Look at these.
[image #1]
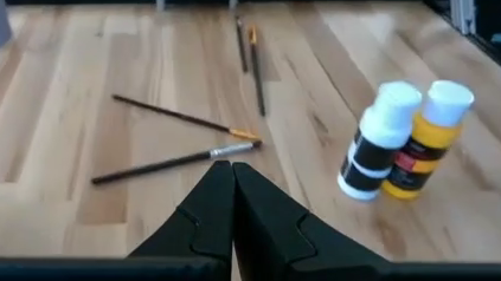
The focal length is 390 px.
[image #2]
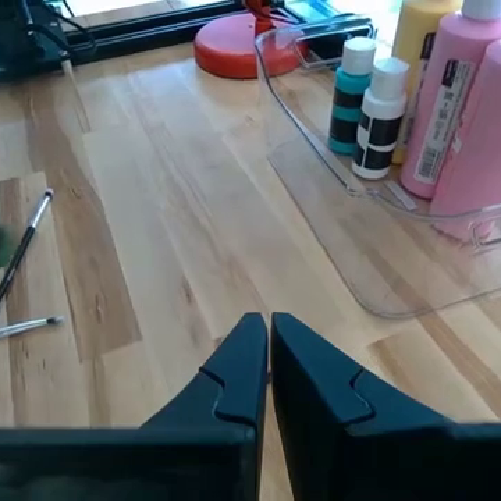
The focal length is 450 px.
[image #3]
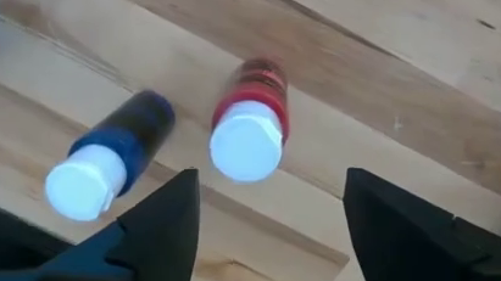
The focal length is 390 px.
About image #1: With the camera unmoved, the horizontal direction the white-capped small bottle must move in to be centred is left.
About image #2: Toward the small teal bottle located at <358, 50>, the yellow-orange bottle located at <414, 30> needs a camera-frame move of 35 millimeters to the left, 4 millimeters down and 28 millimeters forward.
